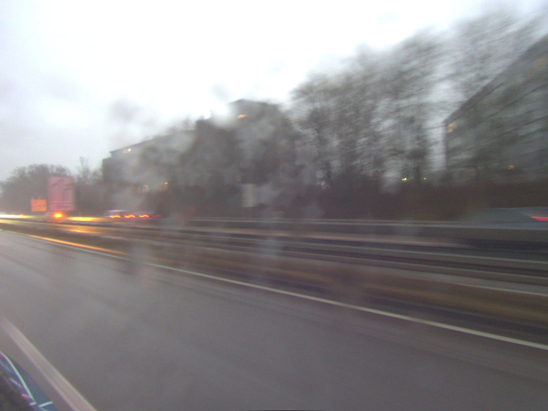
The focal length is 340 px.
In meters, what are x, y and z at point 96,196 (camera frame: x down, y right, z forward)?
(-0.57, -10.82, 21.38)

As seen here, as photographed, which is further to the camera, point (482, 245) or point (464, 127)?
point (464, 127)

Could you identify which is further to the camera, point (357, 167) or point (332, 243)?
point (357, 167)

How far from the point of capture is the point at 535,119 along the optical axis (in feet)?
65.7

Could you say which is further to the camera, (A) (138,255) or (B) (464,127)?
(B) (464,127)

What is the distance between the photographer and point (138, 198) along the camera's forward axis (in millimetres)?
63140

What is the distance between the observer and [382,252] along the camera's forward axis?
5962mm

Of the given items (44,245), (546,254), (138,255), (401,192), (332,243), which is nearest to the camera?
(546,254)

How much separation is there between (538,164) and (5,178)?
32719 mm

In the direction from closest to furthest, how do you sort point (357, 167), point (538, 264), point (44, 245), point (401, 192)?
1. point (538, 264)
2. point (44, 245)
3. point (401, 192)
4. point (357, 167)

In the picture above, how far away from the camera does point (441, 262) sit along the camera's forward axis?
17.3ft

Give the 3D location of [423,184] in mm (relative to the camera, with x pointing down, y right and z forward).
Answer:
(-1603, 11489, 25760)

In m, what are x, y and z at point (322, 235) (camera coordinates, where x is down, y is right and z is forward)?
(0.62, 1.02, 7.16)

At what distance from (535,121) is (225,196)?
32.9 metres

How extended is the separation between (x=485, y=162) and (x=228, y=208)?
950 inches

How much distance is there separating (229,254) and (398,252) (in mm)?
6297

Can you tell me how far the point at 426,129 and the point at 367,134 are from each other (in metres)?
4.86

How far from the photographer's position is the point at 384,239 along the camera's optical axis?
20.7 feet

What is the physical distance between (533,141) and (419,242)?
17261 millimetres

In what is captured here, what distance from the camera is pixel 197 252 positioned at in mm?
11629

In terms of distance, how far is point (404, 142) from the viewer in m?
26.1

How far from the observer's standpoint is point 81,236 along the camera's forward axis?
63.8 ft

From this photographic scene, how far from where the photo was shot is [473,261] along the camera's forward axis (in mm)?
4911
